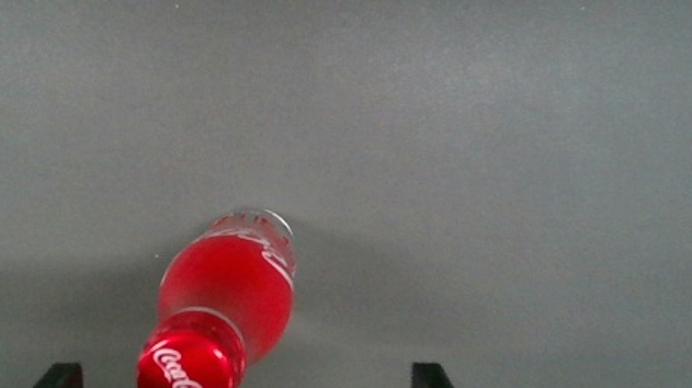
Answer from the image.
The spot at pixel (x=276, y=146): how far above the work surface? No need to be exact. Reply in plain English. The spot at pixel (x=276, y=146) is 0 mm above the work surface.
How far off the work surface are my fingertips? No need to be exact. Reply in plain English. The fingertips are 183 mm off the work surface.
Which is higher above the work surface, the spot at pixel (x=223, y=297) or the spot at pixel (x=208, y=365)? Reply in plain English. Of the spot at pixel (x=223, y=297) and the spot at pixel (x=208, y=365), the spot at pixel (x=208, y=365) is higher.
